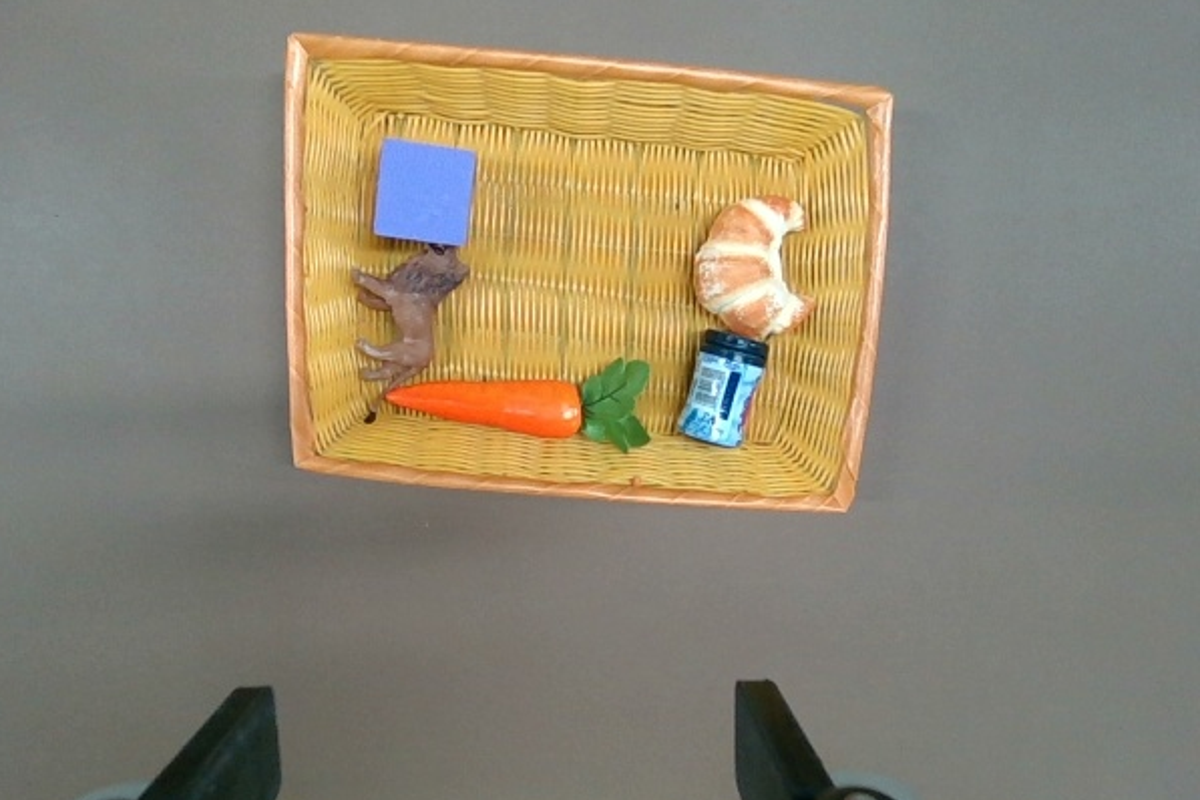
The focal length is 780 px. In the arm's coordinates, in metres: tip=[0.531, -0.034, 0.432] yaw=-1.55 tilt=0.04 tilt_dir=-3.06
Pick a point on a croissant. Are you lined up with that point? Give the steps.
Croissant: pixel (742, 288)
Going straight down, the gripper lands at: (539, 410)
Error right in the image ~ 0.140 m
Error up in the image ~ 0.085 m
Image right, in the arm's axes = (cos(yaw), sin(yaw)) = (cos(-1.55), sin(-1.55)) = (0.021, -1.000)
Image up, in the arm's axes = (-sin(yaw), cos(yaw)) = (1.000, 0.021)
Move = error right * image right + error up * image up = 0.140 * (0.021, -1.000) + 0.085 * (1.000, 0.021) = (0.088, -0.138) m
Target = tip + move = (0.531, -0.034) + (0.088, -0.138) = (0.619, -0.172) m
Distance to move = sqrt(0.088**2 + (-0.138)**2) = 0.164 m
Lined up (within 0.02 m)? 0.164 >= 0.02, so no
